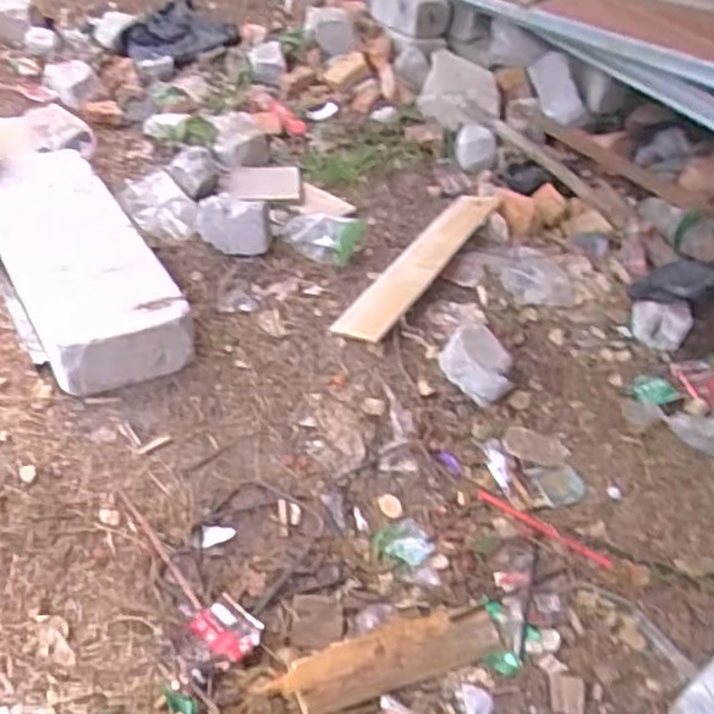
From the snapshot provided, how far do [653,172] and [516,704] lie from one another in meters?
1.204

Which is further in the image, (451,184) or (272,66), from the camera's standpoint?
(272,66)

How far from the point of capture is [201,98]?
1913 mm

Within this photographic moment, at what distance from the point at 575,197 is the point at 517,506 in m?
0.750

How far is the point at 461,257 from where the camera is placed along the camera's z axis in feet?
4.519

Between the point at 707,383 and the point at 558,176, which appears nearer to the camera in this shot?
the point at 707,383

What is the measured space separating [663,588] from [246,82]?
5.014ft

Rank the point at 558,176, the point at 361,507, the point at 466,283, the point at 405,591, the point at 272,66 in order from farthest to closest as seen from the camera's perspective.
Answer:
the point at 272,66, the point at 558,176, the point at 466,283, the point at 361,507, the point at 405,591

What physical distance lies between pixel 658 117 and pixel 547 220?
0.389 metres

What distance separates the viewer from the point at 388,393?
3.783 ft

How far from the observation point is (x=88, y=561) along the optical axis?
0.890 m

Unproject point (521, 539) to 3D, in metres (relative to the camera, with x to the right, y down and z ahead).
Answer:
(0.215, 0.238, 0.985)

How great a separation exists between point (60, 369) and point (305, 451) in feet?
1.172

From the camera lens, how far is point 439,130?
5.501 feet

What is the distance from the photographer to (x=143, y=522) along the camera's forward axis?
93.8 cm

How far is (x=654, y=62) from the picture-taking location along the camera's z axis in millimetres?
1401

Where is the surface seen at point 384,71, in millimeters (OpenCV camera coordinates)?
(67, -698, 1846)

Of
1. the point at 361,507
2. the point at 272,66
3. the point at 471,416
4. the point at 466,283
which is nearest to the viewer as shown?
the point at 361,507

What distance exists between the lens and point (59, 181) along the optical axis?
134.2 centimetres

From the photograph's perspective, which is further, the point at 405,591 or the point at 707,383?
the point at 707,383

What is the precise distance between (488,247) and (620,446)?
0.502m

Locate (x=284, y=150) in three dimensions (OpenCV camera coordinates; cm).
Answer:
(-16.0, -45.3, 166.1)

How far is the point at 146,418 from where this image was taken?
1.059 metres
